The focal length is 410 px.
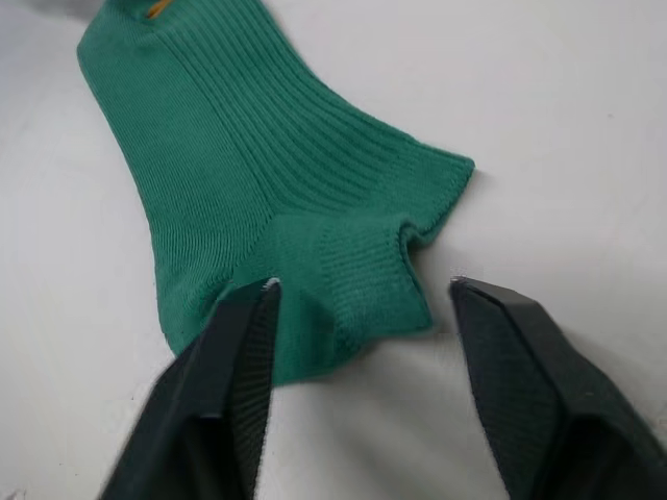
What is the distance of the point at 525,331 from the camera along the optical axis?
0.222 feet

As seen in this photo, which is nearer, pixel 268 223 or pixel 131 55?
pixel 268 223

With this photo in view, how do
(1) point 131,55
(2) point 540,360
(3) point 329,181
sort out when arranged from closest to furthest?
(2) point 540,360 < (3) point 329,181 < (1) point 131,55

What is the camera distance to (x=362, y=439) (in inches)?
3.94

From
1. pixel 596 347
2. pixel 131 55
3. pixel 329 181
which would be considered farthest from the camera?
pixel 131 55

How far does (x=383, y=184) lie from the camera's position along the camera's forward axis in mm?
121

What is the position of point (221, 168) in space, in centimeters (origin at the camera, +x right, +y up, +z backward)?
(-3.9, 2.7, -14.2)

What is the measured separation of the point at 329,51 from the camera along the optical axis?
137 millimetres

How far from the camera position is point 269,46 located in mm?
148

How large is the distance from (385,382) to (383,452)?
0.054ft

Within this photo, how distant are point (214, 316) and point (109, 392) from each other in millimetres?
85

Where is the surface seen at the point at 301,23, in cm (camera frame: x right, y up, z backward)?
(-1.2, 8.0, -14.5)

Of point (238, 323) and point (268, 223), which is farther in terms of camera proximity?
point (268, 223)

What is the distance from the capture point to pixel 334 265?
4.19 inches

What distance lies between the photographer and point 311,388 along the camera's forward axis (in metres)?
0.11

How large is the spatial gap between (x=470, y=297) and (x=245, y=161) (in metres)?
0.09

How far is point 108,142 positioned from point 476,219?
0.486ft

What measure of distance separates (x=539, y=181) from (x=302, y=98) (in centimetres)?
8.0

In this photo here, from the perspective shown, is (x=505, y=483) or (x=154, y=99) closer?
(x=505, y=483)

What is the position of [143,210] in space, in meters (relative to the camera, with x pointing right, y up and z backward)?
(-0.068, 0.013, -0.145)

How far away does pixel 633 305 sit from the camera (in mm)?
91

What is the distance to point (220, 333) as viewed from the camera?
0.230 ft

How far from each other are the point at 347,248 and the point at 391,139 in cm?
3.9
